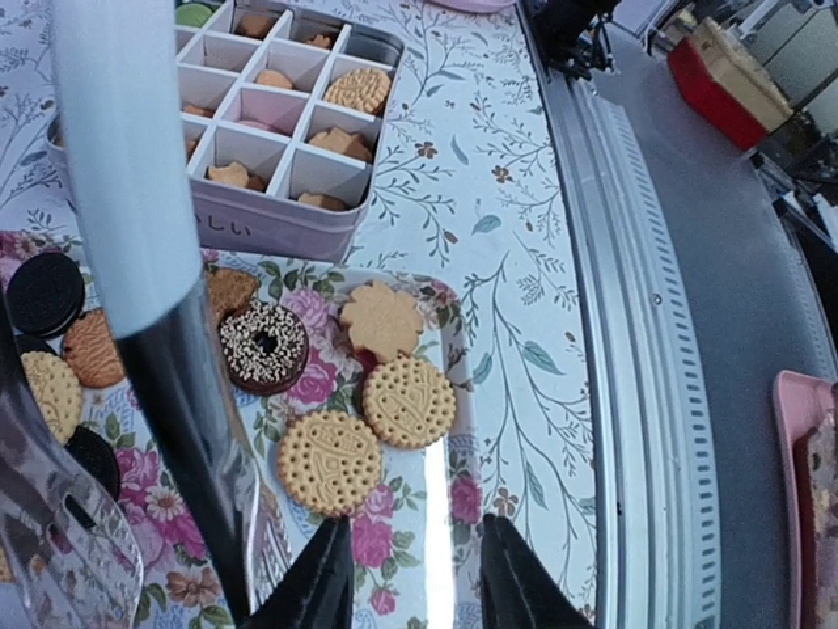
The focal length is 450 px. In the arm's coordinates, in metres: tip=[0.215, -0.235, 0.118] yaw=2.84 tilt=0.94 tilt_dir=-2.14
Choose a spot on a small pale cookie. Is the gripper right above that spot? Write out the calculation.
Small pale cookie: pixel (330, 465)
Going straight down, the gripper lands at: (334, 520)
Offset right in the image ≈ -0.005 m
Offset up in the image ≈ 0.026 m
Image right, in the arm's axes = (cos(yaw), sin(yaw)) = (cos(2.84), sin(2.84)) = (-0.955, 0.297)
Image up, in the arm's axes = (-sin(yaw), cos(yaw)) = (-0.297, -0.955)
Move = offset right × image right + offset up × image up = -0.005 × (-0.955, 0.297) + 0.026 × (-0.297, -0.955) = (-0.003, -0.026) m
Target = tip + move = (0.215, -0.235) + (-0.003, -0.026) = (0.212, -0.261) m
Distance to move = √((-0.003)² + (-0.026)²) = 0.026 m
Lined up (within 0.02 m)? 0.026 ≥ 0.02, so no
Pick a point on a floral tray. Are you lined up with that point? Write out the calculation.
Floral tray: pixel (414, 530)
Going straight down, the gripper lands at: (334, 520)
Offset right in the image ≈ 0.039 m
Offset up in the image ≈ -0.004 m
Image right, in the arm's axes = (cos(yaw), sin(yaw)) = (cos(2.84), sin(2.84)) = (-0.955, 0.297)
Image up, in the arm's axes = (-sin(yaw), cos(yaw)) = (-0.297, -0.955)
Move = offset right × image right + offset up × image up = 0.039 × (-0.955, 0.297) + (-0.004) × (-0.297, -0.955) = (-0.036, 0.015) m
Target = tip + move = (0.215, -0.235) + (-0.036, 0.015) = (0.179, -0.220) m
Distance to move = √((-0.036)² + 0.015²) = 0.039 m
Lined up (within 0.02 m)? 0.039 ≥ 0.02, so no
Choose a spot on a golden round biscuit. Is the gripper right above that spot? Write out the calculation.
Golden round biscuit: pixel (409, 399)
Going straight down, the gripper lands at: (334, 520)
Offset right in the image ≈ 0.033 m
Offset up in the image ≈ 0.060 m
Image right, in the arm's axes = (cos(yaw), sin(yaw)) = (cos(2.84), sin(2.84)) = (-0.955, 0.297)
Image up, in the arm's axes = (-sin(yaw), cos(yaw)) = (-0.297, -0.955)
Move = offset right × image right + offset up × image up = 0.033 × (-0.955, 0.297) + 0.060 × (-0.297, -0.955) = (-0.049, -0.047) m
Target = tip + move = (0.215, -0.235) + (-0.049, -0.047) = (0.166, -0.282) m
Distance to move = √((-0.049)² + (-0.047)²) = 0.068 m
Lined up (within 0.02 m)? 0.068 ≥ 0.02, so no
